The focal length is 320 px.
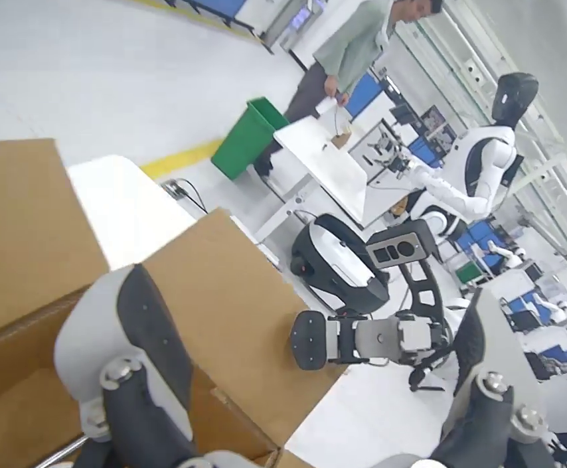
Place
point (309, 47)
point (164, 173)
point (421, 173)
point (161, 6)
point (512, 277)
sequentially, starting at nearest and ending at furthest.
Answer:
point (421, 173) → point (164, 173) → point (161, 6) → point (512, 277) → point (309, 47)

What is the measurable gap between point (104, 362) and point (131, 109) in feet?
7.216

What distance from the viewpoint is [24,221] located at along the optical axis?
0.793 ft

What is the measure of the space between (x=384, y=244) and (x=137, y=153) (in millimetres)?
1725

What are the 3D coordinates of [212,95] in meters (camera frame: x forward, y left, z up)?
(2.908, 0.607, 1.184)

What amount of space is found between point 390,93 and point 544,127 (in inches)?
98.38

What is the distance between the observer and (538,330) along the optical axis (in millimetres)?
3860

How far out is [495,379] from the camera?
0.071 metres

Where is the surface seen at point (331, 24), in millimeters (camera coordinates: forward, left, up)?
(5271, -756, 3308)

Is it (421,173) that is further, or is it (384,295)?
(384,295)

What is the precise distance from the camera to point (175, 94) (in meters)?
2.468

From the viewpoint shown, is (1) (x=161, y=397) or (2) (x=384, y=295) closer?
(1) (x=161, y=397)

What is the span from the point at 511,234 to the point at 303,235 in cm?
451.7

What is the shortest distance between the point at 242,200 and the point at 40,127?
1054 mm

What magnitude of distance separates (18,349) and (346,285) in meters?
1.711

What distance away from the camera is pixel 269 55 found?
202.65 inches

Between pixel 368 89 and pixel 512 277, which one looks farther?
pixel 368 89

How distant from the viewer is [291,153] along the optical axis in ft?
4.934

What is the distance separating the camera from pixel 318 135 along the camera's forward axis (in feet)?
6.292

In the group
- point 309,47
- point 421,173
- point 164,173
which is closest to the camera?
point 421,173

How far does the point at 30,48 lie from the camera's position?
1715 mm

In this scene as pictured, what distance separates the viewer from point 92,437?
0.251ft

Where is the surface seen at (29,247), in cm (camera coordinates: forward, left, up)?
(23.9, 18.5, -1.0)
